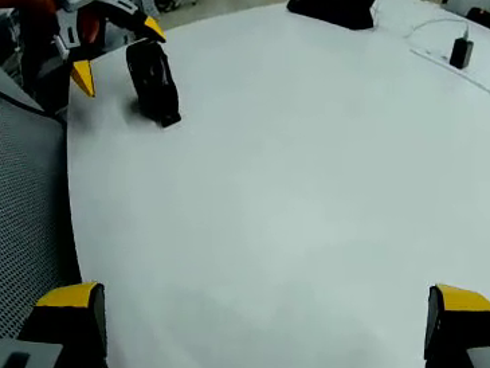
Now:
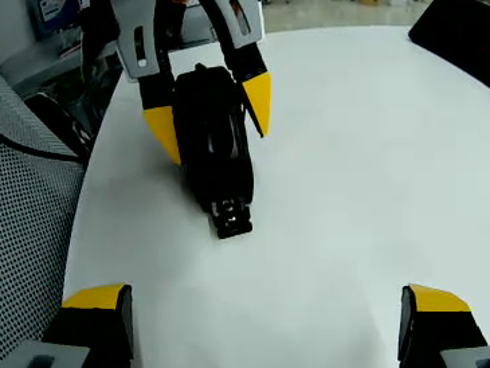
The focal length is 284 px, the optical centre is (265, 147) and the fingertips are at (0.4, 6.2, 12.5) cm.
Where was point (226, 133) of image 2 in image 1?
[159, 66]
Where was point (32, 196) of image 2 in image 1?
[35, 149]
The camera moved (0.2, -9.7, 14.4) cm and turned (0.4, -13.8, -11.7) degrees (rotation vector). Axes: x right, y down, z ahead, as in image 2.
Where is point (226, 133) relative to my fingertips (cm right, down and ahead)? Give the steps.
In image 1: (159, 66)
Lens distortion: too large to triangulate
Depth ≈ 18.0 cm
Right of the camera = (x - centre x) · depth / focal length = (226 - 265) · 18.0 / 284 = -2.5 cm
Down from the camera = (y - centre y) · depth / focal length = (133 - 147) · 18.0 / 284 = -0.9 cm
Offset = (right, down, depth) - fingertips = (-2.5, -0.9, 18.0) - (0.4, 6.2, 12.5) = (-2.9, -7.1, 5.5) cm
Between the fingers? no
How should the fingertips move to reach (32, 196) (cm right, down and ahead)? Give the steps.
In image 1: (35, 149)
Lens distortion: large, but it has little effect on this depth
Without the rotation = (35, 149) rotated by (-0.4, 13.8, 11.7) degrees = (134, 117)
Parallax in x = 134 - 32 = 102 px
Pixels from centre = 134 - 265 = -131 px
Depth = (focal length · move right - pixels from centre · move ahead) / parallax = (284 · 0.2 - (-131) · 14.4) / 102 = (56.8 - (-1886.4)) / 102 = 1943.2 / 102 = 19.1 cm
Right of the camera ≈ -21.0 cm
Down from the camera ≈ 4.5 cm
Offset = (right, down, depth) - fingertips = (-21.0, 4.5, 19.1) - (0.4, 6.2, 12.5) = (-21.4, -1.7, 6.6) cm
Between the fingers? no
